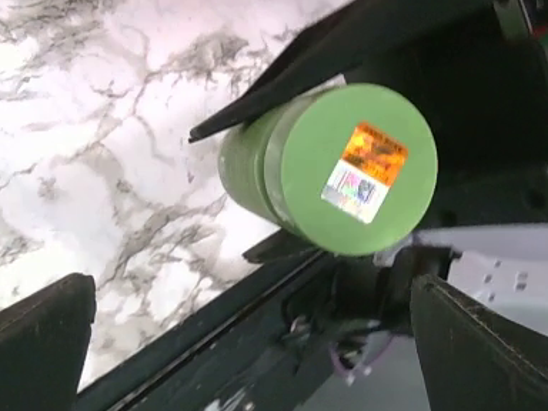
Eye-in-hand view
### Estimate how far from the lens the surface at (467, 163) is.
Around 21.4 cm

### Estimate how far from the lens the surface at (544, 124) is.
Around 18.1 cm

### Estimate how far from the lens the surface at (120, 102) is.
Around 42.5 cm

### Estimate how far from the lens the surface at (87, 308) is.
Around 14.5 cm

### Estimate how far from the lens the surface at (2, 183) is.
Around 35.4 cm

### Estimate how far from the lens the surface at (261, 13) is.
Around 55.9 cm

